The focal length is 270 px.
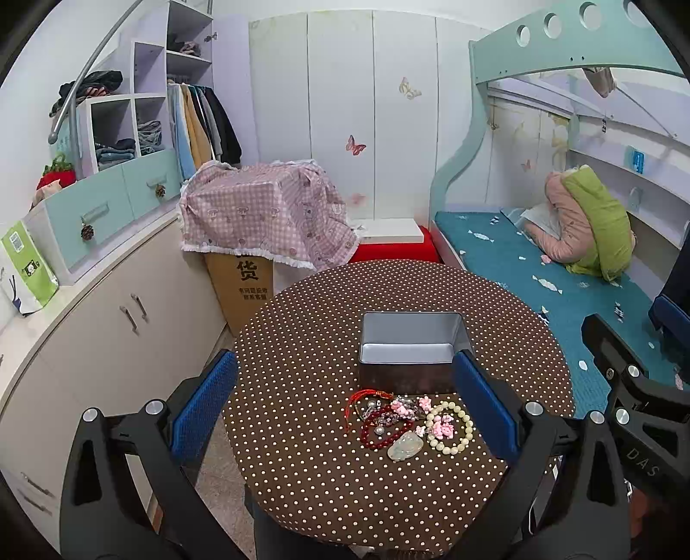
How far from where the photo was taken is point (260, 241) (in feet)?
3.47

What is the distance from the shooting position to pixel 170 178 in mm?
947

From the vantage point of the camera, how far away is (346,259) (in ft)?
4.84

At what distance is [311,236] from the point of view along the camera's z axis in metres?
1.41

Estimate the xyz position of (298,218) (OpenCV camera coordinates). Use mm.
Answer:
(-207, -266, 1157)

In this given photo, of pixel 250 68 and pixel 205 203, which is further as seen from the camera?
pixel 250 68

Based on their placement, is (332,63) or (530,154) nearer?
(332,63)

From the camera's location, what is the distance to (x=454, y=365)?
0.10 metres

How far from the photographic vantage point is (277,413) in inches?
12.00

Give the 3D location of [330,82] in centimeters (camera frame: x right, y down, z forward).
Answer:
(-8.5, -116.1, 126.2)

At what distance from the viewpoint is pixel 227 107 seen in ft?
4.11

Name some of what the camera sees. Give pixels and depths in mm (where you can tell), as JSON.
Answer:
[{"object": "open grey metal box", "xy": [410, 349], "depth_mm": 386}, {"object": "dark red bead bracelet", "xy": [380, 435]}, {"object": "pale jade pendant", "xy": [406, 446], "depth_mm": 252}, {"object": "round brown polka-dot table", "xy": [311, 470], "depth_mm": 238}, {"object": "pink checked cloth", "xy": [263, 224], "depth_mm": 1015}, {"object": "pale bead bracelet", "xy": [451, 427]}]

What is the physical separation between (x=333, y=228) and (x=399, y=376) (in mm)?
1232

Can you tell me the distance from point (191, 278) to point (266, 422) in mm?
973

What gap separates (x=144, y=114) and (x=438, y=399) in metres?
1.50

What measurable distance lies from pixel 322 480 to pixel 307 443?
5.4 centimetres

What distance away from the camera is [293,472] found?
0.769 ft

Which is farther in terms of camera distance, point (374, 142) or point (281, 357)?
point (374, 142)
